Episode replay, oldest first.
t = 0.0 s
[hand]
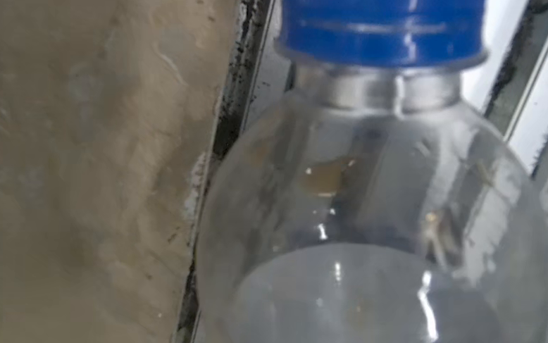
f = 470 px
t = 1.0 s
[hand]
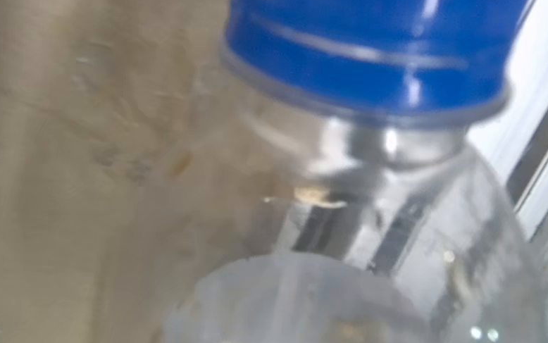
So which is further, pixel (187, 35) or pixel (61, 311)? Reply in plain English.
The more distant is pixel (61, 311).
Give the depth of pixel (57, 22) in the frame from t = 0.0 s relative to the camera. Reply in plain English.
It's about 0.098 meters away.
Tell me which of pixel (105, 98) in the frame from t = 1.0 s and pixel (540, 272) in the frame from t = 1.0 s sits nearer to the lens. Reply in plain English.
Should be pixel (105, 98) in the frame from t = 1.0 s.
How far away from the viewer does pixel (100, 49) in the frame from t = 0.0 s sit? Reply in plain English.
The camera is 0.100 meters from pixel (100, 49) in the frame from t = 0.0 s.
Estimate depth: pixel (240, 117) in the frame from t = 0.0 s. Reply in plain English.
0.109 meters from the camera.
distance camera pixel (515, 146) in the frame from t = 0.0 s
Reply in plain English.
Around 0.117 meters.
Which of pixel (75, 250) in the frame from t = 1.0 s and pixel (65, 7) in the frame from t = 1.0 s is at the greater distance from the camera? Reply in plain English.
Pixel (75, 250) in the frame from t = 1.0 s is the farther one.
